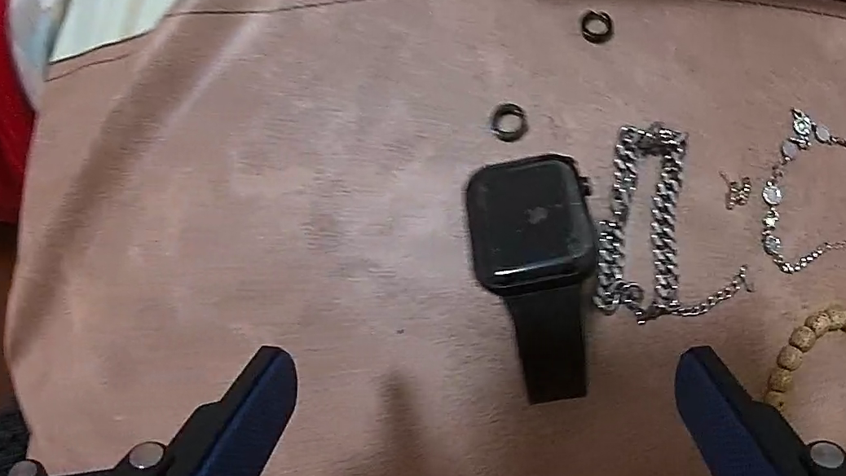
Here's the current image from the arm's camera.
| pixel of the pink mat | (x=235, y=226) |
